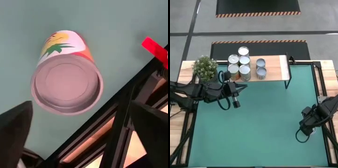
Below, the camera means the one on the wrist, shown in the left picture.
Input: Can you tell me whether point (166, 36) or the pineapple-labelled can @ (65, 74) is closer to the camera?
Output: Between point (166, 36) and the pineapple-labelled can @ (65, 74), the one that comes first in depth is the pineapple-labelled can @ (65, 74).
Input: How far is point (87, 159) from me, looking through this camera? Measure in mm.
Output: The depth of point (87, 159) is 331 mm.
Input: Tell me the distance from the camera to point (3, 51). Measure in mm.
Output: The photo places point (3, 51) at a depth of 204 mm.
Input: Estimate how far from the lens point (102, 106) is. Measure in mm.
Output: Along the camera's viewing axis, point (102, 106) is 268 mm out.
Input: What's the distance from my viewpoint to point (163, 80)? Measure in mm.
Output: The range from the camera to point (163, 80) is 250 mm.
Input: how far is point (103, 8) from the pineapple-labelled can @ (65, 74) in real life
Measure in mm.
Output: The Euclidean distance from the pineapple-labelled can @ (65, 74) to point (103, 8) measures 100 mm.
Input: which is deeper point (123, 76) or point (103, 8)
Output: Out of point (123, 76) and point (103, 8), the one further from the camera is point (123, 76).
